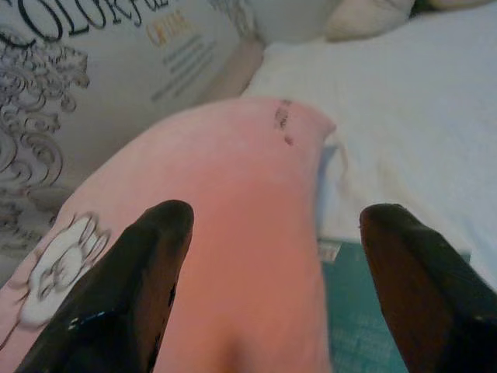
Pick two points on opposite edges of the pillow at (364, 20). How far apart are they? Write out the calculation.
Physical size ≈ 22.0 cm
Opposite edges: (328, 20), (405, 20)
Size in the image = 405 − 328 = 77 px
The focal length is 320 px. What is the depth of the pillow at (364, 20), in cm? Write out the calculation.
Distance from the camera = focal length × physical size ÷ size in the image = 320 × 22.0 ÷ 77 = 91.4 cm
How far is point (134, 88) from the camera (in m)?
0.510
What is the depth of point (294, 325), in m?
0.177
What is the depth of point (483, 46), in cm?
62.8
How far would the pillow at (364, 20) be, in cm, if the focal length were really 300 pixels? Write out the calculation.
Distance from the camera = focal length × physical size ÷ size in the image = 300 × 22.0 ÷ 77 = 85.7 cm
